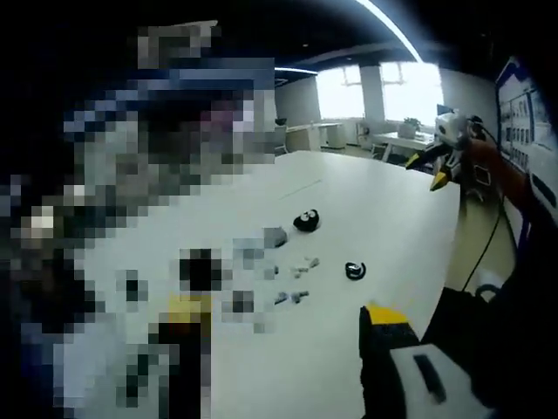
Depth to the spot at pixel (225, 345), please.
234 millimeters
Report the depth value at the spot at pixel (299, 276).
347 millimeters
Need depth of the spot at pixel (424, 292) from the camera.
245 millimeters
